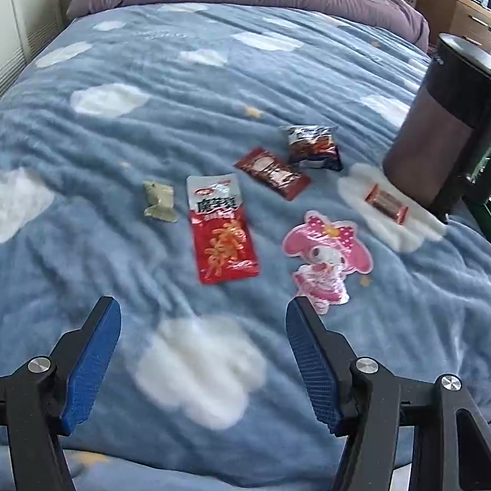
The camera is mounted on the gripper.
Along the camera's left-right direction, which way would the dark kettle have to move to get closer to the dark red sachet at <272, 174>: left or right? Format: JSON
=> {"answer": "left"}
Two claims: the dark red sachet at <272, 174> is to the left of the dark kettle, or the dark red sachet at <272, 174> is to the right of the dark kettle, from the camera's view. Which direction appears in the false claim: left or right? Format: JSON
=> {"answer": "right"}
If the image centre were the origin and the x-axis pointed left, would the pink character-shaped pack's x value be negative or positive? Format: JSON
=> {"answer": "negative"}
To centre the pink character-shaped pack in the shot, which way should the camera pan, left or right? Format: JSON
=> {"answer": "right"}
